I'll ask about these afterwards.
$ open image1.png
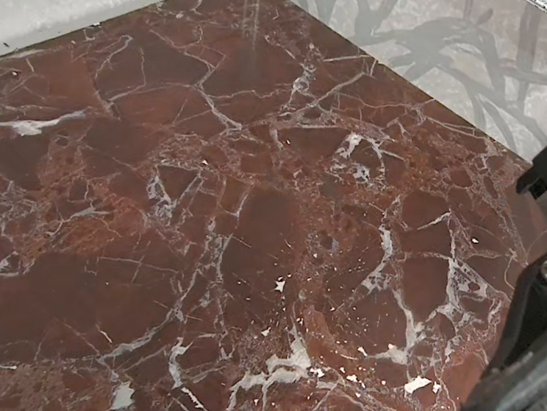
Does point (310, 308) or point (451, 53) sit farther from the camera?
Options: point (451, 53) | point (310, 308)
point (451, 53)

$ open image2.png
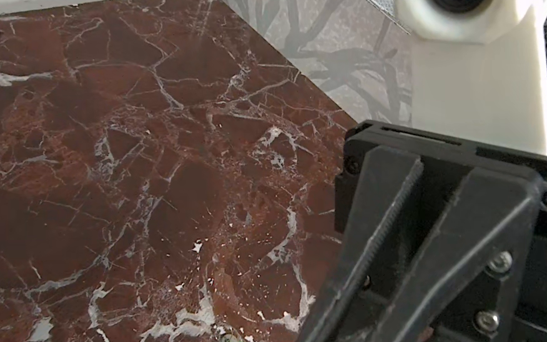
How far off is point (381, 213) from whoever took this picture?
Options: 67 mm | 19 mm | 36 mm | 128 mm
128 mm

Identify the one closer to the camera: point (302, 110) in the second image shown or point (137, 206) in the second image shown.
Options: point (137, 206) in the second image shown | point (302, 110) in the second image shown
point (137, 206) in the second image shown

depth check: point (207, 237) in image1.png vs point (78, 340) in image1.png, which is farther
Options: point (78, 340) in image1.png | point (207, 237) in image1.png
point (207, 237) in image1.png

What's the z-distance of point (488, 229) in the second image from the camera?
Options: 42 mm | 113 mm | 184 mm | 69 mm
113 mm

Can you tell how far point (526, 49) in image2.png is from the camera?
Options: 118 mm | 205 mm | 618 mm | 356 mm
118 mm

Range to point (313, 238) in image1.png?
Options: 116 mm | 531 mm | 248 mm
531 mm

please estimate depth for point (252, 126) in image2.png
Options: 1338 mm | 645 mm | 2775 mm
645 mm

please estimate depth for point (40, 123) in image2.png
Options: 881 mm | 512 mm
512 mm

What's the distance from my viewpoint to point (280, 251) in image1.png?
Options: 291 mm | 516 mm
516 mm

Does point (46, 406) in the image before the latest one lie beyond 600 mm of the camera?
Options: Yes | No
No

